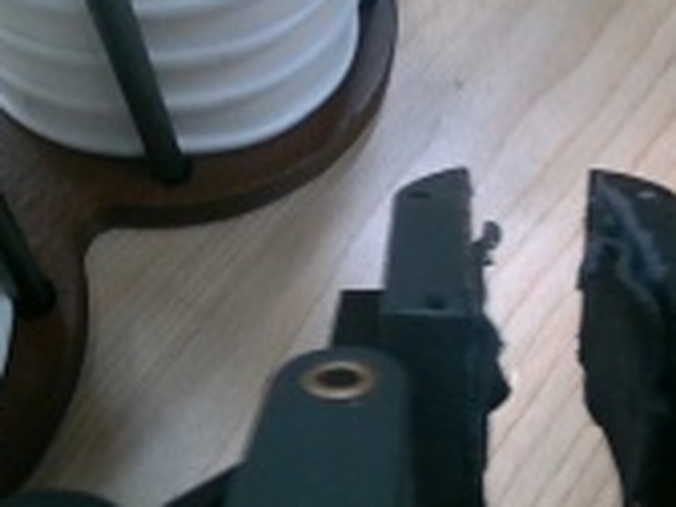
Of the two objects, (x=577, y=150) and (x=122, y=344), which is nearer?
(x=122, y=344)

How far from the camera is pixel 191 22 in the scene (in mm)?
153

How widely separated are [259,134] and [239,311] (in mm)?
38

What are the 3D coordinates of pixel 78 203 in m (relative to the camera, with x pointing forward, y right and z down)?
(0.185, -0.052, -0.010)

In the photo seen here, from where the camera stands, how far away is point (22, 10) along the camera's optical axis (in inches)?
6.06

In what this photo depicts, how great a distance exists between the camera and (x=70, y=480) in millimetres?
170

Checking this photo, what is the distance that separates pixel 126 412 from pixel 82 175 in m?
0.05

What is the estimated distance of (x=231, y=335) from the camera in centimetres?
18.3

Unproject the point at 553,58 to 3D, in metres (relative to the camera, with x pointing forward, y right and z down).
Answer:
(0.219, 0.056, -0.050)

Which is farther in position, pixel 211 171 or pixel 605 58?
pixel 605 58

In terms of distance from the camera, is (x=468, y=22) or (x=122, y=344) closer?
(x=122, y=344)

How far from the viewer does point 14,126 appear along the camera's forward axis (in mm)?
191

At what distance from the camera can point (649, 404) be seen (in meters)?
0.08

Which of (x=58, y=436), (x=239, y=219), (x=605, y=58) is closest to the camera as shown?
(x=58, y=436)

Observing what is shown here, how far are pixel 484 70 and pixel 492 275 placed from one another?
0.188 ft

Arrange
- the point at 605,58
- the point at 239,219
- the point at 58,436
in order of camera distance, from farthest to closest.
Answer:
the point at 605,58, the point at 239,219, the point at 58,436

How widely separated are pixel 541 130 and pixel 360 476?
0.16 metres

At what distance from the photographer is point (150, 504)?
16.8 cm

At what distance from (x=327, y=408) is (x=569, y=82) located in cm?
16.9

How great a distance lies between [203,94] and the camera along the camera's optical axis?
0.17 m

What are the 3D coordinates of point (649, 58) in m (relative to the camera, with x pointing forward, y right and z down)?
(0.220, 0.082, -0.051)

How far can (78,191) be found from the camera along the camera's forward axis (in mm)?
186
